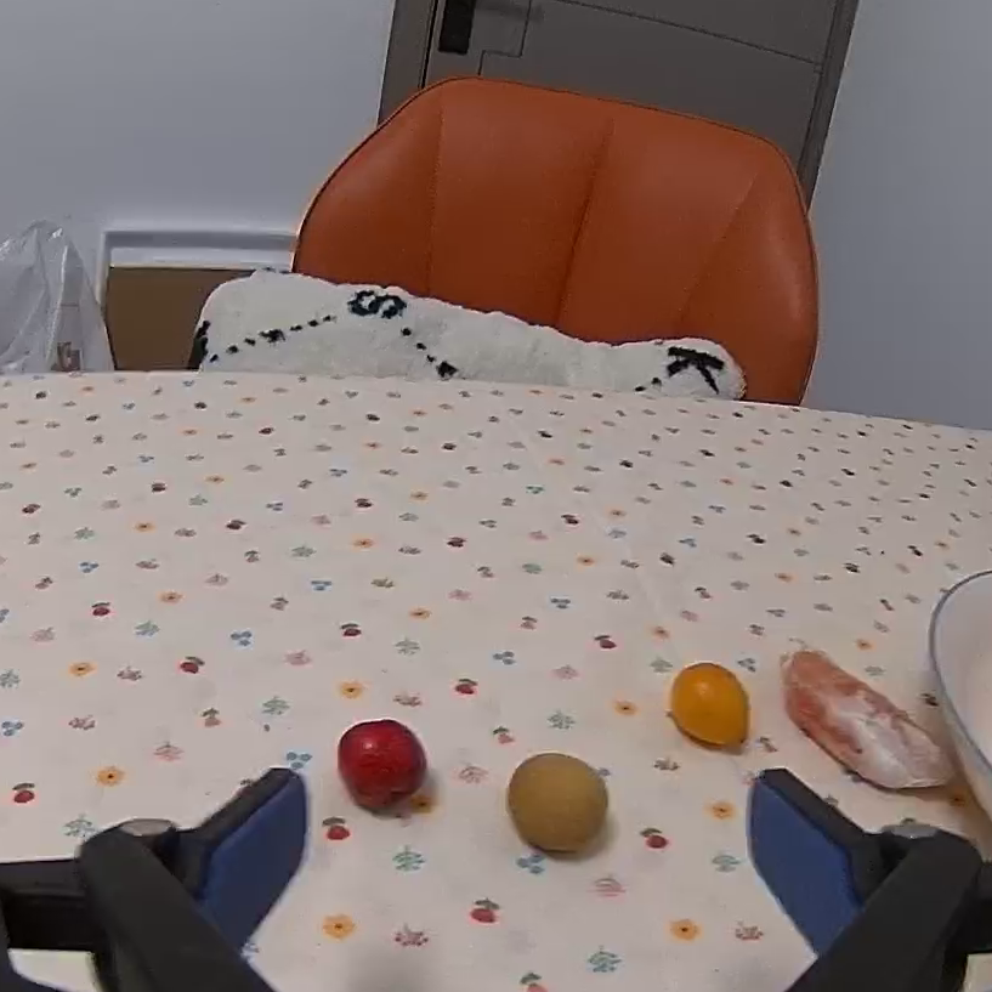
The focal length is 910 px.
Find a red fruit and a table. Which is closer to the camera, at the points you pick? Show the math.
Red fruit: at (380, 763), depth ~ 23.1 cm
Table: at (298, 536), depth ~ 34.6 cm
Depths: 23.1 < 34.6
Closer: red fruit
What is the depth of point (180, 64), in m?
1.333
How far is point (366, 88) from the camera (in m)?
1.447
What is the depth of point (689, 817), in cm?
25.7
